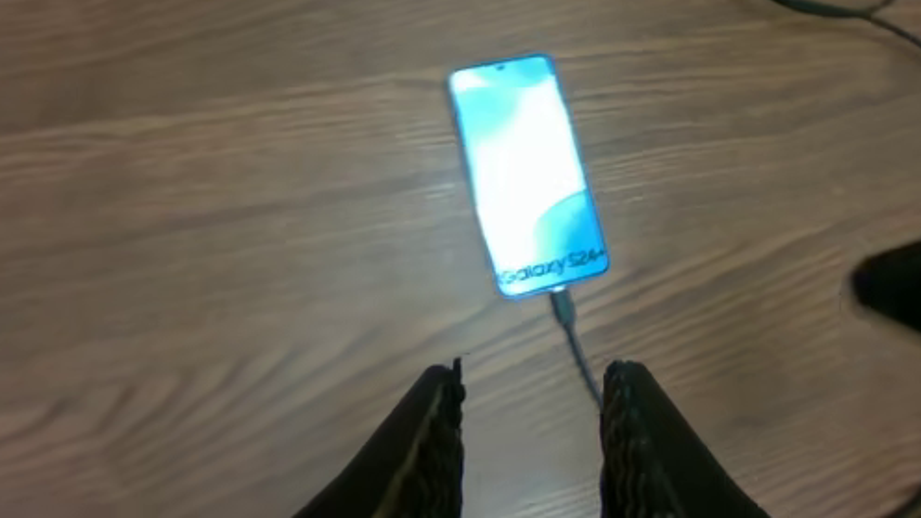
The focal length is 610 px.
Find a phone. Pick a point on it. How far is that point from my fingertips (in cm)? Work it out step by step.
Where the fingertips would meet: at (510, 398), depth ≈ 9.5 cm
Phone: at (533, 201), depth ≈ 40.1 cm
Forward = object depth − fingertip depth = 40.1 − 9.5 = 30.6 cm
Right of the fingertips ≈ 1.3 cm
Down from the fingertips ≈ -2.3 cm
Total distance = √(forward² + right² + down²) = √(30.6² + 1.3² + (-2.3)²) = 30.7 cm
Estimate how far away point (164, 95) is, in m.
0.38
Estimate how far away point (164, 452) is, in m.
0.34
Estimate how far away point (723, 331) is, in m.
0.41
